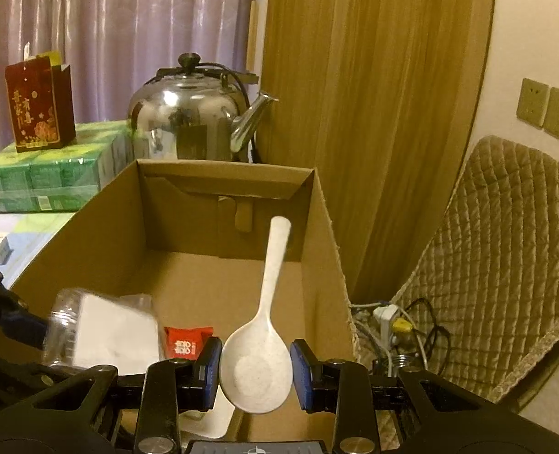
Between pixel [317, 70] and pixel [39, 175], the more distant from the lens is pixel [317, 70].
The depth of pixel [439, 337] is 25.5 inches.
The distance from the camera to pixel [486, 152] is 22.9 inches.
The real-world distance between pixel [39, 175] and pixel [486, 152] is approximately 31.7 inches.
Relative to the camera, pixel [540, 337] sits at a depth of 15.0 inches.
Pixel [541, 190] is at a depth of 17.4 inches.
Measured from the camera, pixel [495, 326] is 19.3 inches away.
